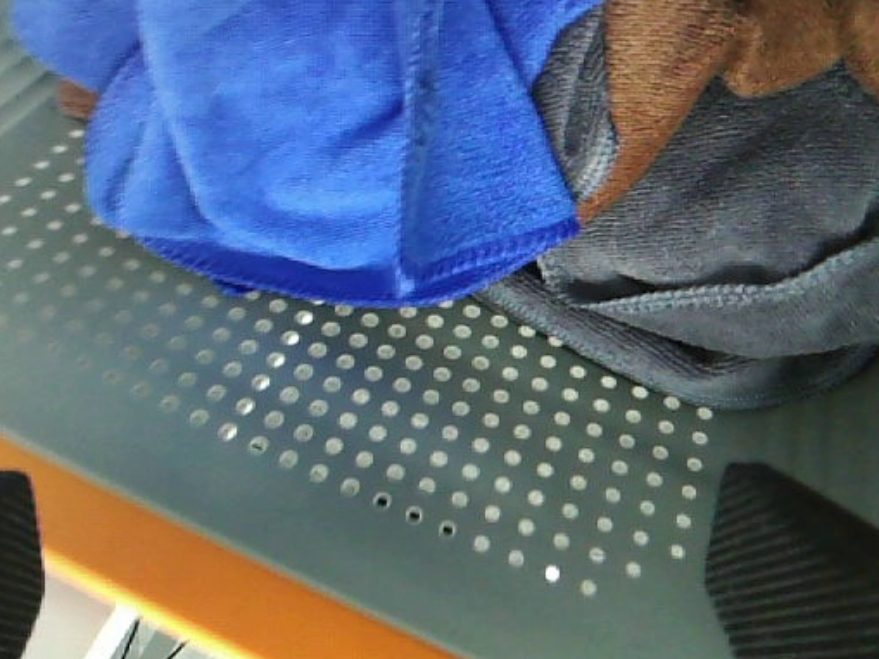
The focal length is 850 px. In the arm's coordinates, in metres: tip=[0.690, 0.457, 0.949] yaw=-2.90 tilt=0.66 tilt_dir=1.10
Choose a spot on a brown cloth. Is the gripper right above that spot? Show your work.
Brown cloth: at (758, 18)
Where the gripper would land: (653, 17)
Gap right in the picture ≈ 0.023 m
Gap up in the picture ≈ 0.005 m
Picture right, in the arm's axes = (cos(yaw), sin(yaw)) = (cos(-2.90), sin(-2.90)) = (-0.971, -0.239)
Picture up, in the arm's axes = (-sin(yaw), cos(yaw)) = (0.239, -0.971)
Move = gap right * picture right + gap up * picture up = 0.023 * (-0.971, -0.239) + 0.005 * (0.239, -0.971) = (-0.021, -0.010) m
New position = tip + move = (0.690, 0.457) + (-0.021, -0.010) = (0.669, 0.447) m
Length of the move = sqrt((-0.021)^2 + (-0.010)^2) = 0.023 m
Lined up (within 0.02 m)? 0.023 >= 0.02, so no
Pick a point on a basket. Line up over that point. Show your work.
Basket: at (396, 430)
Where the gripper would land: (653, 17)
Gap right in the picture ≈ -0.032 m
Gap up in the picture ≈ -0.113 m
Picture right, in the arm's axes = (cos(yaw), sin(yaw)) = (cos(-2.90), sin(-2.90)) = (-0.971, -0.239)
Picture up, in the arm's axes = (-sin(yaw), cos(yaw)) = (0.239, -0.971)
Move = gap right * picture right + gap up * picture up = -0.032 * (-0.971, -0.239) + (-0.113) * (0.239, -0.971) = (0.004, 0.117) m
New position = tip + move = (0.690, 0.457) + (0.004, 0.117) = (0.694, 0.574) m
Length of the move = sqrt(0.004^2 + 0.117^2) = 0.117 m
Lined up already (within 0.02 m)? 0.117 >= 0.02, so no
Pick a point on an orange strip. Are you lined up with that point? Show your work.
Orange strip: at (225, 577)
Where the gripper would land: (653, 17)
Gap right in the picture ≈ -0.053 m
Gap up in the picture ≈ -0.110 m
Picture right, in the arm's axes = (cos(yaw), sin(yaw)) = (cos(-2.90), sin(-2.90)) = (-0.971, -0.239)
Picture up, in the arm's axes = (-sin(yaw), cos(yaw)) = (0.239, -0.971)
Move = gap right * picture right + gap up * picture up = -0.053 * (-0.971, -0.239) + (-0.110) * (0.239, -0.971) = (0.025, 0.119) m
New position = tip + move = (0.690, 0.457) + (0.025, 0.119) = (0.715, 0.576) m
Length of the move = sqrt(0.025^2 + 0.119^2) = 0.122 m
Lined up (within 0.02 m)? 0.122 >= 0.02, so no
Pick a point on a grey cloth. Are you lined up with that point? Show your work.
Grey cloth: at (741, 275)
Where the gripper would land: (653, 17)
Gap right in the picture ≈ 0.044 m
Gap up in the picture ≈ -0.053 m
Picture right, in the arm's axes = (cos(yaw), sin(yaw)) = (cos(-2.90), sin(-2.90)) = (-0.971, -0.239)
Picture up, in the arm's axes = (-sin(yaw), cos(yaw)) = (0.239, -0.971)
Move = gap right * picture right + gap up * picture up = 0.044 * (-0.971, -0.239) + (-0.053) * (0.239, -0.971) = (-0.055, 0.041) m
New position = tip + move = (0.690, 0.457) + (-0.055, 0.041) = (0.635, 0.498) m
Length of the move = sqrt((-0.055)^2 + 0.041^2) = 0.069 m
Lined up (within 0.02 m)? 0.069 >= 0.02, so no
